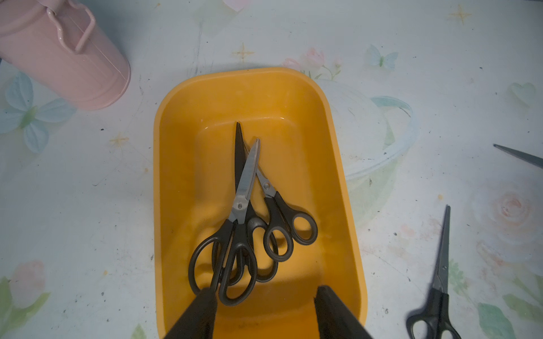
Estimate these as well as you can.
1. Is the separation between the slim black-handled scissors located at (x=434, y=314) and the tool tip below 0.3 m?
Yep
